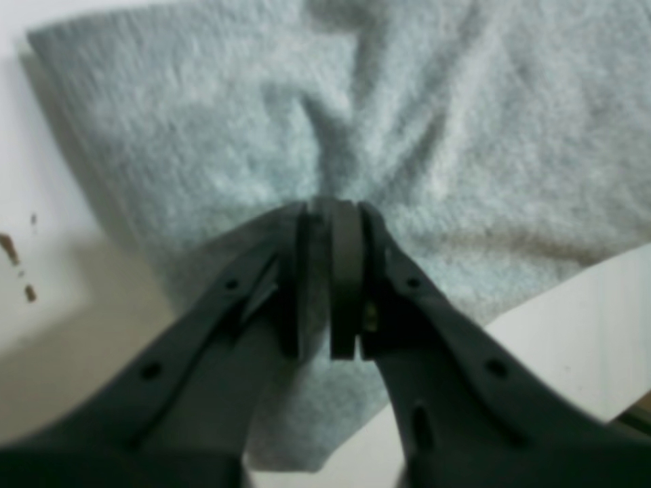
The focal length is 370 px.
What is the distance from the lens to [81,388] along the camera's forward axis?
12.4 centimetres

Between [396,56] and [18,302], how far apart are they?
0.152 meters

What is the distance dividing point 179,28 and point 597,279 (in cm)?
20.3

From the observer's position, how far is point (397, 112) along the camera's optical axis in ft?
0.426

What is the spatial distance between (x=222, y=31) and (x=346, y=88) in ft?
0.149

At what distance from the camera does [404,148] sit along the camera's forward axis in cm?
13.1

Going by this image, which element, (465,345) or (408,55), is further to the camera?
(408,55)

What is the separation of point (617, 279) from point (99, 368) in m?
0.224

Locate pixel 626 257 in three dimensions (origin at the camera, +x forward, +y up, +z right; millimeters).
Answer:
(175, -6, 145)

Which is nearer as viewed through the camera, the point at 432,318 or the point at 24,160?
the point at 432,318

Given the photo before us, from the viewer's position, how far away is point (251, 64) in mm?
125

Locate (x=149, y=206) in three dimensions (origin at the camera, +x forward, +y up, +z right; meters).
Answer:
(0.110, 0.011, -0.052)

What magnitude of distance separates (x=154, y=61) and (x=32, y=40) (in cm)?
3.6

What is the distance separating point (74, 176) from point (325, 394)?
0.112 meters

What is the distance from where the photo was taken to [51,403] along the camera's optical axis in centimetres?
12.3

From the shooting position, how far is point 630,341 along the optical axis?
0.579 feet

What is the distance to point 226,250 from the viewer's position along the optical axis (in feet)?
0.380

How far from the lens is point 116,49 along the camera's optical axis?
0.376ft

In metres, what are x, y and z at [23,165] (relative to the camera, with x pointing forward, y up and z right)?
(0.118, 0.025, -0.097)

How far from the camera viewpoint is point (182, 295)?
0.111 meters

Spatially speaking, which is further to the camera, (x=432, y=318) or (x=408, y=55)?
(x=408, y=55)
